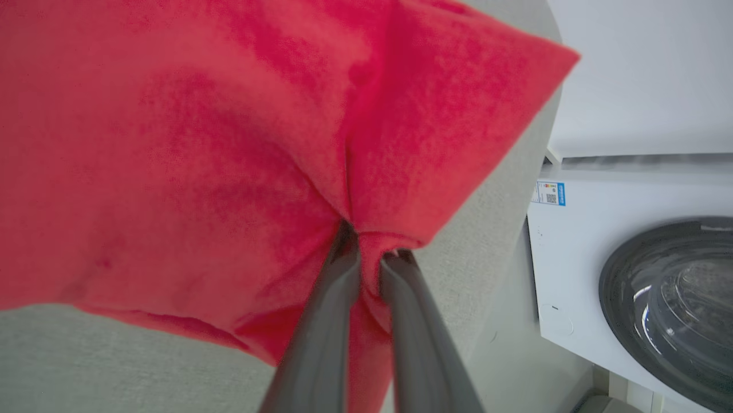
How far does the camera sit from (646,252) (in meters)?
0.687

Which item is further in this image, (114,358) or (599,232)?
(599,232)

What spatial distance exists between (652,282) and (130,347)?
1.042 metres

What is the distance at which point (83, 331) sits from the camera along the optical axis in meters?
0.121

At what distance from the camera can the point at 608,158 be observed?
779mm

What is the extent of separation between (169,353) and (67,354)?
0.042m

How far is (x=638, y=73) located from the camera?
51.5cm

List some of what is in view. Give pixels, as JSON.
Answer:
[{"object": "garment", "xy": [201, 144]}]

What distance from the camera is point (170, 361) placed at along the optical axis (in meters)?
0.141

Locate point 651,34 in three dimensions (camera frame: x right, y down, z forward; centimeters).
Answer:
(48.5, -28.6, 44.0)

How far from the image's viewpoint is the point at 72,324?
118 millimetres

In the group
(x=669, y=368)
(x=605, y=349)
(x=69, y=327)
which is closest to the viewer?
(x=69, y=327)

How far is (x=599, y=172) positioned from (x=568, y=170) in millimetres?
78

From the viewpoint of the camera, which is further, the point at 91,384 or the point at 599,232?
the point at 599,232

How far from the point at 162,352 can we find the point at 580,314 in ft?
3.577

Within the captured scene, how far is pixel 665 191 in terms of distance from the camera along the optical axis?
628 millimetres

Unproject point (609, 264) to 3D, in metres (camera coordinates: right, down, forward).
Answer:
(0.704, 0.174, 0.781)

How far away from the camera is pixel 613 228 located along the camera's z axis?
743 mm
